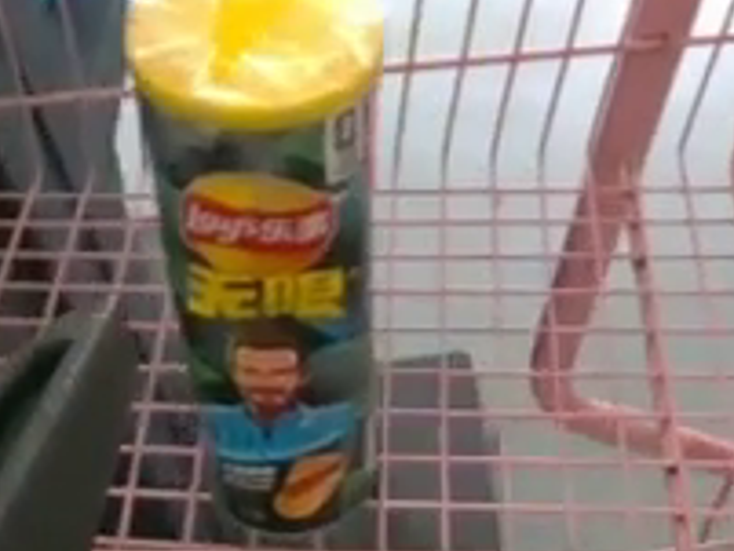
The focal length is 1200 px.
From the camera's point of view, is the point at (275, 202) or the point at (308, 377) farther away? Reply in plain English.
From the camera's viewpoint, the farther of the point at (308, 377) and the point at (275, 202) is the point at (308, 377).
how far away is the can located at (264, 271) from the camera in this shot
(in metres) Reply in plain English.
Along the camera's viewing axis, the can located at (264, 271) is 0.320 m out.
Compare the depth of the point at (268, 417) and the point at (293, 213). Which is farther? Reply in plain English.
Out of the point at (268, 417) and the point at (293, 213), the one further from the camera is the point at (268, 417).
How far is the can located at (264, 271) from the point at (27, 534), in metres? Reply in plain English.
The can located at (264, 271) and the point at (27, 534) sit about 0.223 m from each other.
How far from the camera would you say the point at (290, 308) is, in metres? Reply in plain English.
The camera depth at the point at (290, 308) is 0.331 m.
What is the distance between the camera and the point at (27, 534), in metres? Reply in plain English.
The depth of the point at (27, 534) is 0.097 m.
